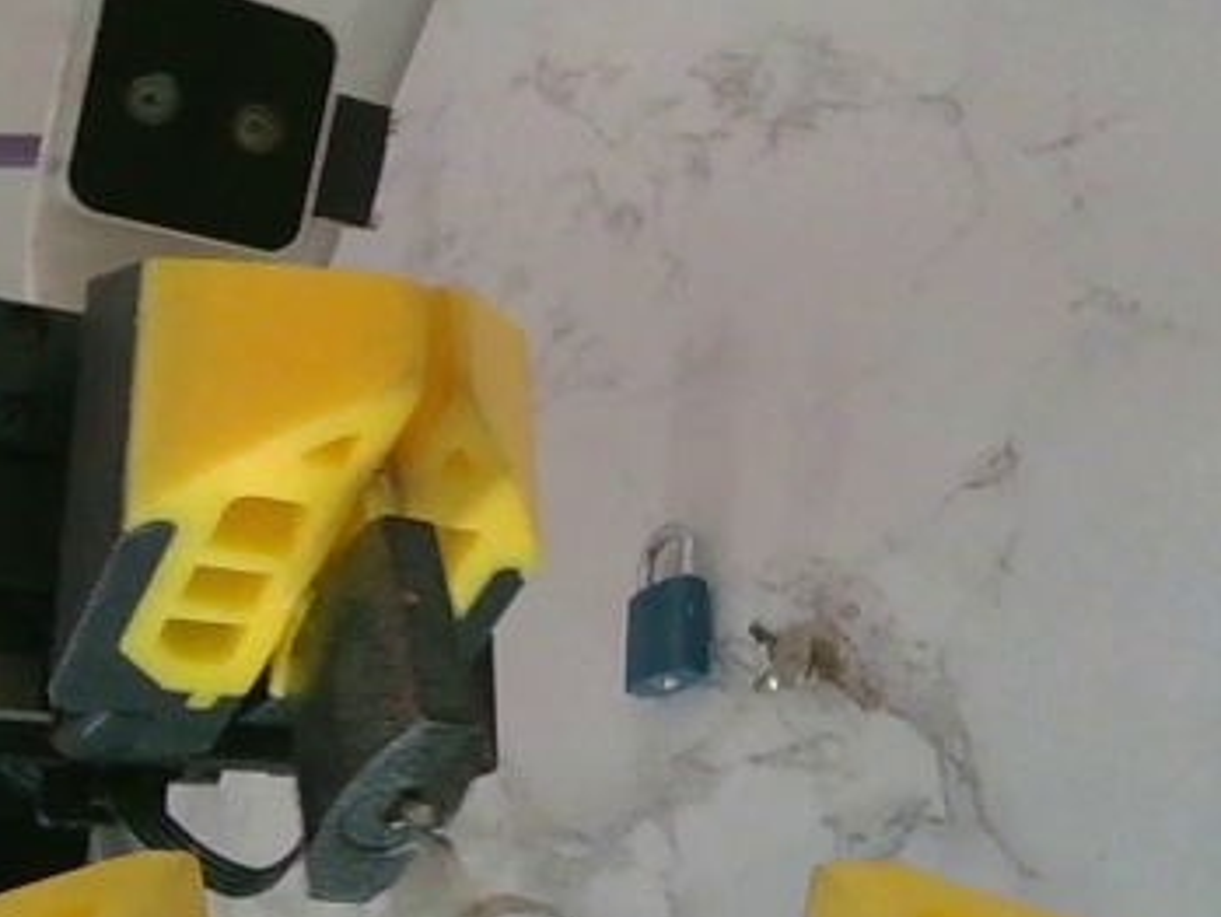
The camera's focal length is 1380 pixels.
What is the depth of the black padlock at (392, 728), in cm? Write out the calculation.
Physical size ≈ 3.7 cm
Opposite edges: (384, 519), (398, 879)
Apparent size = √((398 − 384)² + (879 − 519)²) = 360 px
Depth = focal length × physical size ÷ apparent size = 1380 × 3.7 ÷ 360 = 14.2 cm
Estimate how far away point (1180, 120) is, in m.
0.262
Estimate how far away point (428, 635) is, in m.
0.138
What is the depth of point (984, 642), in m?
0.260
